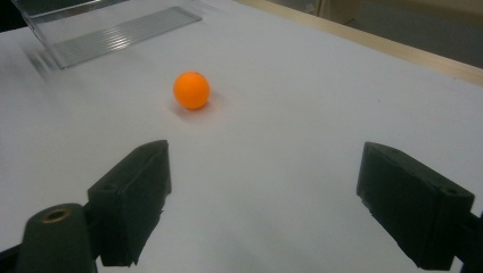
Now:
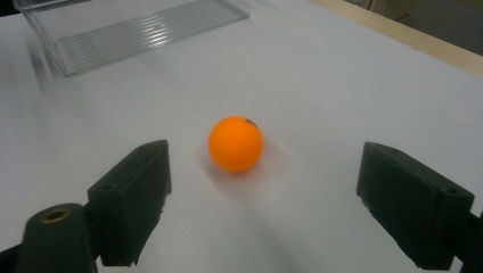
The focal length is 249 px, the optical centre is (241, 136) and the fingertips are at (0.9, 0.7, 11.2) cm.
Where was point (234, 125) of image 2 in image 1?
[188, 76]
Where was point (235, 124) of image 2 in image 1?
[188, 76]
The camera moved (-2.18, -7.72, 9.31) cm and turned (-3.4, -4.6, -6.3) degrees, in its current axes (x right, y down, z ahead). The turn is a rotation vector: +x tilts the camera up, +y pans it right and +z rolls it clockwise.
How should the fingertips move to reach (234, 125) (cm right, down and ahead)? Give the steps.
Match in image 1: (188, 76)
Lens distortion: small
Corrected for the turn = (188, 76) rotated by (3.4, 4.6, 6.3) degrees = (216, 57)
Disparity in y = 57 - 125 = -68 px
Pixels from centre = 57 - 136 = -79 px
Depth = (focal length * move down - pixels from centre * move ahead) / disparity = (249 * (-7.72) - (-79) * 9.31) / (-68) = (-1922.28 - (-735.49)) / (-68) = -1186.79 / (-68) = 17.5 cm
Right of the camera = (x - centre x) * depth / focal length = (234 - 241) * 17.5 / 249 = -0.5 cm
Down from the camera = (y - centre y) * depth / focal length = (125 - 136) * 17.5 / 249 = -0.8 cm
From the fingertips = (right, down, depth) - fingertips = (-0.5, -0.8, 17.5) - (0.9, 0.7, 11.2) = (-1.4, -1.5, 6.3) cm
Between the fingers? no
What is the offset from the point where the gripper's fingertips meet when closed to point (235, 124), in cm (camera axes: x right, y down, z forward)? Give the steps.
Match in image 1: (188, 76)
Lens distortion: small
Corrected for the turn = (188, 76) rotated by (3.4, 4.6, 6.3) degrees = (216, 57)
Disparity in y = 57 - 124 = -67 px
Pixels from centre = 57 - 136 = -79 px
Depth = (focal length * move down - pixels from centre * move ahead) / disparity = (249 * (-7.72) - (-79) * 9.31) / (-67) = (-1922.28 - (-735.49)) / (-67) = -1186.79 / (-67) = 17.7 cm
Right of the camera = (x - centre x) * depth / focal length = (235 - 241) * 17.7 / 249 = -0.4 cm
Down from the camera = (y - centre y) * depth / focal length = (124 - 136) * 17.7 / 249 = -0.9 cm
From the fingertips = (right, down, depth) - fingertips = (-0.4, -0.9, 17.7) - (0.9, 0.7, 11.2) = (-1.3, -1.6, 6.5) cm
Between the fingers? no
